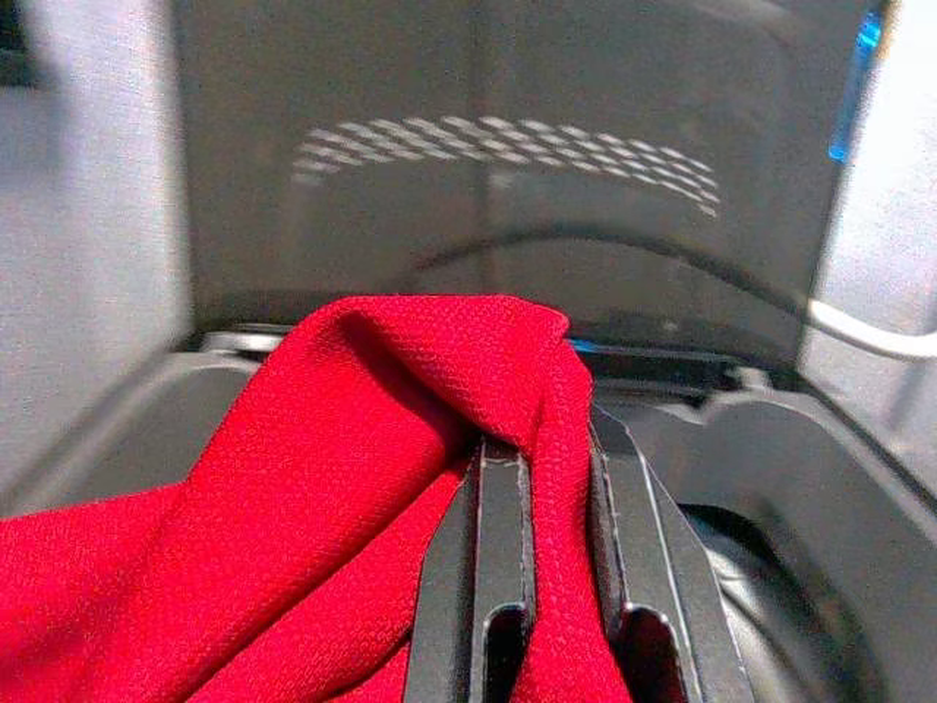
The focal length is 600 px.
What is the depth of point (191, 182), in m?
0.370
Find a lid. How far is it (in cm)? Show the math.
Position in the image: (612, 161)
Endpoints: (188, 182), (835, 182)
Apparent span = 835 - 188 = 647 px
Physical span ≈ 40.8 cm
Distance = focal length · physical span / apparent span = 600 · 40.8 / 647 = 37.8 cm
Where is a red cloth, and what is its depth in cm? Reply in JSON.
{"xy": [258, 579], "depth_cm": 8.4}
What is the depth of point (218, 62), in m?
0.349
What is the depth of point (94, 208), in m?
0.524
